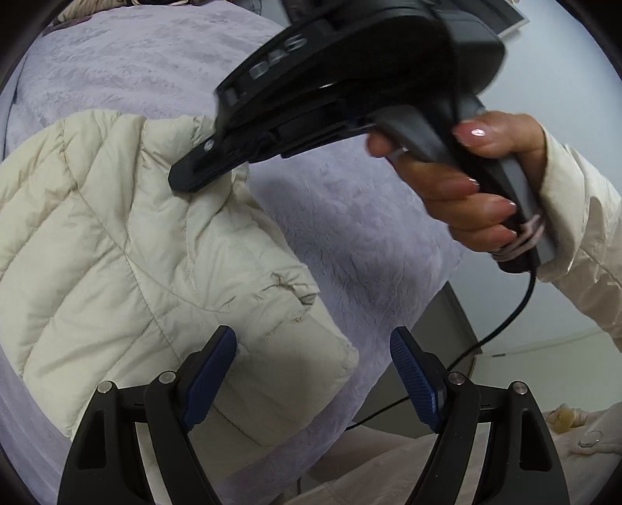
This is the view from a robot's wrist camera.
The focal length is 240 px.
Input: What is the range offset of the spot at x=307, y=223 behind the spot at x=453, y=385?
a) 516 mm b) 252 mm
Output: b
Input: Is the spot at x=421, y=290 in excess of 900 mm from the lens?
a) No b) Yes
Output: a
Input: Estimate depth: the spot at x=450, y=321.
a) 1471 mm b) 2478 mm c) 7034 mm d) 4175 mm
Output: a
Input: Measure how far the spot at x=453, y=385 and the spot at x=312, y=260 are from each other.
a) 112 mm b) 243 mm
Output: b
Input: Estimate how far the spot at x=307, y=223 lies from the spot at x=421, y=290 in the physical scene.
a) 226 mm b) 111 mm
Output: a
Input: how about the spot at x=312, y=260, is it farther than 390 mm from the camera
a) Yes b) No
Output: b
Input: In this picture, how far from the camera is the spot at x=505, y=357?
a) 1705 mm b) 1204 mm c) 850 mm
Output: b
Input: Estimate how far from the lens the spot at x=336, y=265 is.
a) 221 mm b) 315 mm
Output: b
